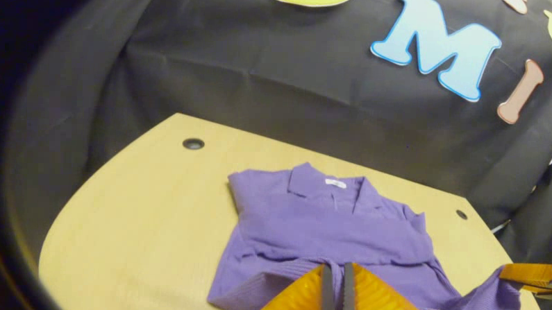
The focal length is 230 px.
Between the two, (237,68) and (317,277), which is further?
(237,68)

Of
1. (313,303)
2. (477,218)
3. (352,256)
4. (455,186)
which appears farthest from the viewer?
(455,186)

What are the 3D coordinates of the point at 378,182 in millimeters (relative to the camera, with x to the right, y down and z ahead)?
(316, 95, 634)

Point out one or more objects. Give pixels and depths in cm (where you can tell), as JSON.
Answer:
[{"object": "black cloth wall", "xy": [282, 78], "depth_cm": 63.0}, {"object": "collar", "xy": [328, 186], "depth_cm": 53.5}, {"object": "purple shirt", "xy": [338, 231], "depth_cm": 37.3}, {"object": "wooden table", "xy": [130, 231]}]

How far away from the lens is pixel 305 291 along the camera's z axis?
0.097 metres

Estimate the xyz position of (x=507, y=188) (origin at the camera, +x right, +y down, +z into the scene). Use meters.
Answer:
(0.919, 0.137, 0.520)

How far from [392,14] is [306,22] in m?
0.250

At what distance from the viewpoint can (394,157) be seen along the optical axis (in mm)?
667

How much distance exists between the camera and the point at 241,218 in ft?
1.207

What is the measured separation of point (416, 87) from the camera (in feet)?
1.753

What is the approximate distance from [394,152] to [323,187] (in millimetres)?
321

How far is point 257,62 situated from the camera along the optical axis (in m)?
0.621

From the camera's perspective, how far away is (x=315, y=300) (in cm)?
8.7

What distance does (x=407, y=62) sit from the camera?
50.8 centimetres

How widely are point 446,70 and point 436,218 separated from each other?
20.78 inches

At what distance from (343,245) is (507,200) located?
2.783 ft

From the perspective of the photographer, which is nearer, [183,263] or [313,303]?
[313,303]

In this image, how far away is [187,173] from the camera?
1.582 feet
